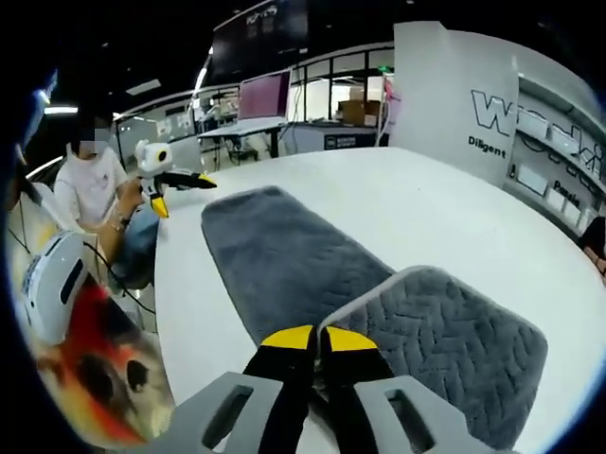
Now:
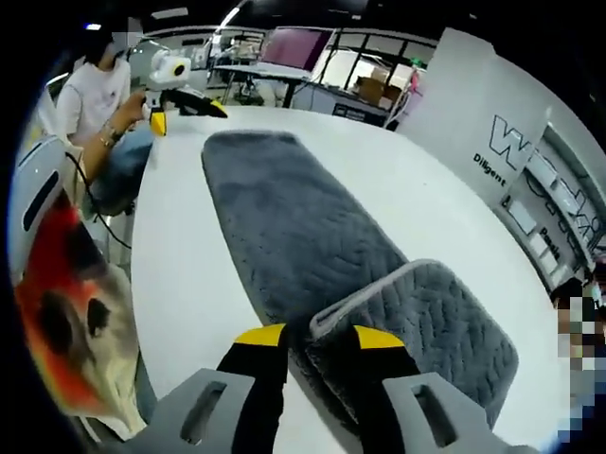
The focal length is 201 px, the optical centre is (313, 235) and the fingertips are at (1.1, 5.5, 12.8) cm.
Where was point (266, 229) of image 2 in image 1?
[260, 280]
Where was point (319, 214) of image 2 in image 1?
[307, 255]
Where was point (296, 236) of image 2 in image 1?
[287, 280]
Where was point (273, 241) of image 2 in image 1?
[266, 289]
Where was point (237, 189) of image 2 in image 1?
[233, 251]
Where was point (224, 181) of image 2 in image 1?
[221, 246]
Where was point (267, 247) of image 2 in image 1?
[262, 295]
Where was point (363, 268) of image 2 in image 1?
[352, 296]
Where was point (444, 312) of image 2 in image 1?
[443, 316]
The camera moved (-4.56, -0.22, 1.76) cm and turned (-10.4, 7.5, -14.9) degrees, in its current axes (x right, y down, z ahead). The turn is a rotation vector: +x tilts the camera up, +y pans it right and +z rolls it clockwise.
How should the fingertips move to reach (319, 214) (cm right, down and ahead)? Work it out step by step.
In image 1: (307, 255)
Lens distortion: small
With the camera's turn undone = (307, 255) rotated by (10.4, -7.5, 14.9) degrees = (280, 213)
Disparity in x = 280 − 319 = -39 px
Pixels from centre = 280 − 313 = -33 px
Depth = (focal length × move right − pixels from centre × move ahead) / disparity = (201 × (-4.56) − (-33) × 1.76) / (-39) = (-916.56 − (-58.08)) / (-39) = -858.48 / (-39) = 22.0 cm
Right of the camera = (x − centre x) × depth / focal length = (319 − 313) × 22.0 / 201 = 0.7 cm
Down from the camera = (y − centre y) × depth / focal length = (214 − 235) × 22.0 / 201 = -2.3 cm
From the fingertips = (right, down, depth) − fingertips = (0.7, -2.3, 22.0) − (1.1, 5.5, 12.8) = (-0.4, -7.8, 9.2) cm
Between the fingers? no
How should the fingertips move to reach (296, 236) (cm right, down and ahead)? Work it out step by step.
In image 1: (287, 280)
Lens distortion: small
With the camera's turn undone = (287, 280) rotated by (10.4, -7.5, 14.9) degrees = (254, 232)
Disparity in x = 254 − 296 = -42 px
Pixels from centre = 254 − 313 = -59 px
Depth = (focal length × move right − pixels from centre × move ahead) / disparity = (201 × (-4.56) − (-59) × 1.76) / (-42) = (-916.56 − (-103.84)) / (-42) = -812.72 / (-42) = 19.4 cm
Right of the camera = (x − centre x) × depth / focal length = (296 − 313) × 19.4 / 201 = -1.6 cm
Down from the camera = (y − centre y) × depth / focal length = (236 − 235) × 19.4 / 201 = 0.1 cm
From the fingertips = (right, down, depth) − fingertips = (-1.6, 0.1, 19.4) − (1.1, 5.5, 12.8) = (-2.7, -5.4, 6.6) cm
Between the fingers? no
